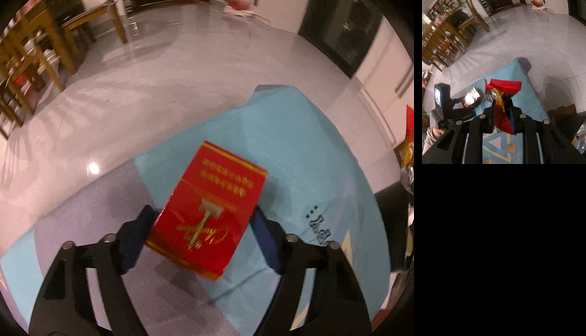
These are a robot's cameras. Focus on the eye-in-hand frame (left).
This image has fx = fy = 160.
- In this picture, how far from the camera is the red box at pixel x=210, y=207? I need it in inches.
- 3.7 in or so.
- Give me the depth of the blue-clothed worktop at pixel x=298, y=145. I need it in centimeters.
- The depth is 12.8 cm.
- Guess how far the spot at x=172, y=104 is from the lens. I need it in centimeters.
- Depth: 57.1 cm.
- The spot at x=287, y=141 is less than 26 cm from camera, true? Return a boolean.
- True
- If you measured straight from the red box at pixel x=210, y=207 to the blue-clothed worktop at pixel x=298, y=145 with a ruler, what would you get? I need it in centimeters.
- About 10.2 cm, straight-line.
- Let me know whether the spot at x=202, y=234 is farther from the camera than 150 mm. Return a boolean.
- False
